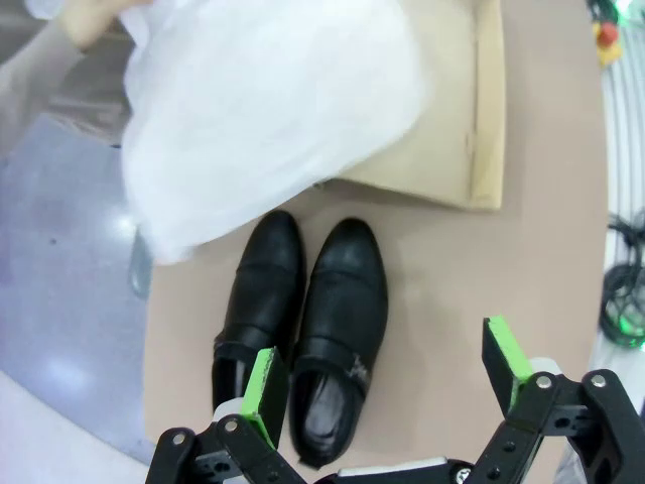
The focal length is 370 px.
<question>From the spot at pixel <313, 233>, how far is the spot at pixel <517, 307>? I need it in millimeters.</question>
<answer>261 millimeters</answer>
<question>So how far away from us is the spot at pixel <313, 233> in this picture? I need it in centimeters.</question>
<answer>44.2 centimeters</answer>
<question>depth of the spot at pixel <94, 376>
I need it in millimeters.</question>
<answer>1617 millimeters</answer>
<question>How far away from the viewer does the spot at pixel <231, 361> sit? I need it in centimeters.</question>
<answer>36.6 centimeters</answer>
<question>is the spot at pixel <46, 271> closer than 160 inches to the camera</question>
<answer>Yes</answer>
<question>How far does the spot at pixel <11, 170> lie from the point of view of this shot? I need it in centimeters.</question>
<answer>190.5 centimeters</answer>
